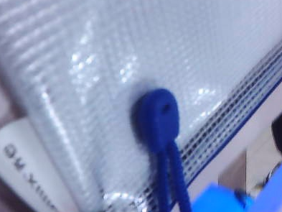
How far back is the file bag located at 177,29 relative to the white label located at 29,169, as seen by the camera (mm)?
26
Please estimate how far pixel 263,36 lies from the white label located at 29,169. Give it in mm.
111
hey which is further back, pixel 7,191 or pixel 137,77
pixel 137,77
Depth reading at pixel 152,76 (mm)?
105
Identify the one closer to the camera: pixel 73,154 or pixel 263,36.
pixel 73,154
